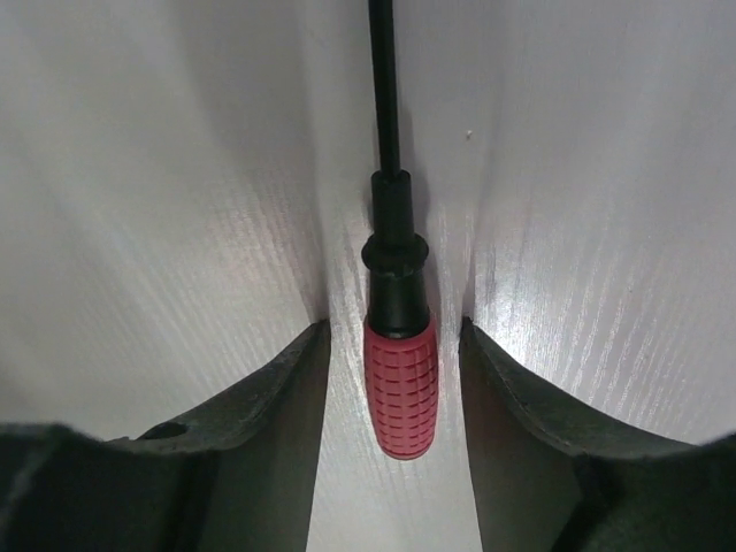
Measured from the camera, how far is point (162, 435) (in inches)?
2.89

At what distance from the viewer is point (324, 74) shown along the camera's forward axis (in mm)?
102

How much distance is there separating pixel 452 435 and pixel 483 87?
13.2 cm

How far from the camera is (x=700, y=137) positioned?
106mm

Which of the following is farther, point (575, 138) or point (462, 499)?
point (462, 499)

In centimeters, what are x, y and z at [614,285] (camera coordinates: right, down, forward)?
(7.0, 0.3, 13.5)

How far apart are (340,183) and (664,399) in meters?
0.139

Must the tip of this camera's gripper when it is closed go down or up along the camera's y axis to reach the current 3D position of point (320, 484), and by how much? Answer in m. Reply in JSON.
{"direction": "down", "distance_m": 0.074}

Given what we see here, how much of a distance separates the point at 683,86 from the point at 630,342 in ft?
0.265

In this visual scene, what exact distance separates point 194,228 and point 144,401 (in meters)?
0.085

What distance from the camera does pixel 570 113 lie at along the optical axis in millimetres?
104

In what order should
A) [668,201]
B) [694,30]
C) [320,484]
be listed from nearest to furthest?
[694,30] → [668,201] → [320,484]

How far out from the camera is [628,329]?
0.146 metres

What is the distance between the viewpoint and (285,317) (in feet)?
0.490

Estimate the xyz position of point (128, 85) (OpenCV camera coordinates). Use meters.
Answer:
(-0.050, -0.040, 0.106)

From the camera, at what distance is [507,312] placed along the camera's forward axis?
14.4 centimetres

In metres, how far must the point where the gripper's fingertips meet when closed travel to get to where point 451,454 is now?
0.077

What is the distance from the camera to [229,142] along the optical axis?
0.113 metres

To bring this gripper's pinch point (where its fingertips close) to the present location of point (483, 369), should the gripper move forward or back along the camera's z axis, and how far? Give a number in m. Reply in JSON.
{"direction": "back", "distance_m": 0.043}

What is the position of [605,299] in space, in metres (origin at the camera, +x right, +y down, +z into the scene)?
(0.069, 0.007, 0.139)

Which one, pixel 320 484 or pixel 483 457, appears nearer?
pixel 483 457

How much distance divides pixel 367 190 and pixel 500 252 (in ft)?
0.129

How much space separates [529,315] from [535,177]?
47mm

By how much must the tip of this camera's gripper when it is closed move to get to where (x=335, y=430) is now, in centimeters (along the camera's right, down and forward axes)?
(-2.0, 4.2, 3.9)

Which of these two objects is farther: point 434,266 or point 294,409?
point 434,266

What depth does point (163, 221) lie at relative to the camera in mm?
128

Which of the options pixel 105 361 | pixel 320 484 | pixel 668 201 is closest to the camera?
pixel 668 201
